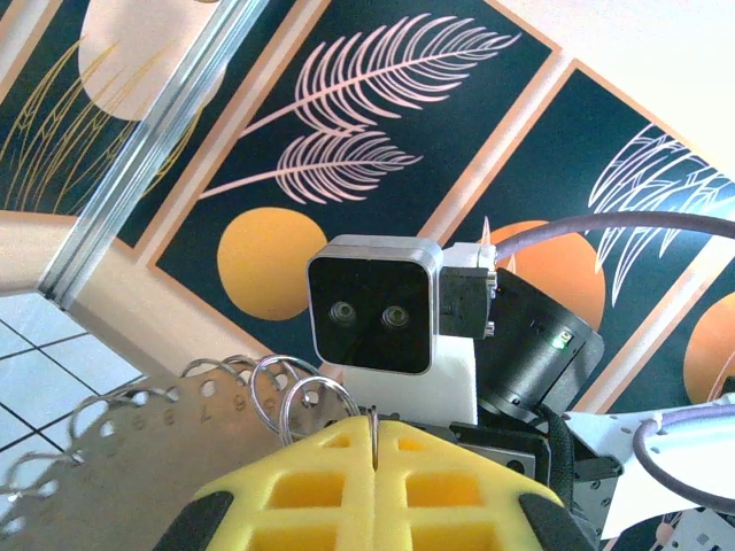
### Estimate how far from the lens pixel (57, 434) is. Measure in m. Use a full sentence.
Pixel (57, 434) lies at roughly 0.464 m from the camera.

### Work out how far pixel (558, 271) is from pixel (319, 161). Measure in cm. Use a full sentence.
As the crow flies, pixel (558, 271) to pixel (319, 161) is 39.7 cm.

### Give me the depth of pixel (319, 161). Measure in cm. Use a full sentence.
The estimated depth of pixel (319, 161) from the camera is 69.1 cm.

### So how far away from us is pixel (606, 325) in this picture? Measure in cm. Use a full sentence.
The distance from the camera to pixel (606, 325) is 68.2 cm.

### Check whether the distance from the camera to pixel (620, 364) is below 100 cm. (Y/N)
Y

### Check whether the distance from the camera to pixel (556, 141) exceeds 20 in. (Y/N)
Y

